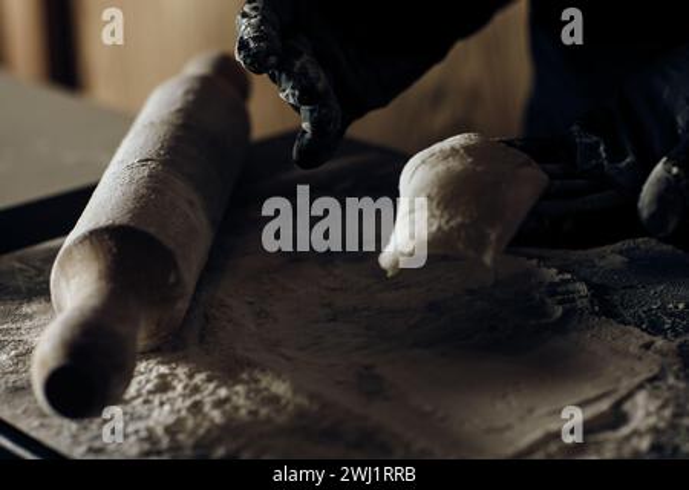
So how far away from us is the ball of dough at (x=464, y=199) in this picture? Tell me briefly.
=> Around 0.878 metres.
Quick one: depth of pixel (x=187, y=98)? Tell me briefly.
=> It's 1.186 metres away.
how far between the ball of dough at (x=464, y=199) and the wooden rolling pin at (x=143, y=238)
Tell me briefly.
=> Around 0.187 metres.
How far does the wooden rolling pin at (x=143, y=238) lie from the point of view of this shot? Tell me briefly.
=> Looks like 0.920 metres.
Report the depth value at pixel (x=675, y=91). Tell me briefly.
=> Approximately 0.945 metres.
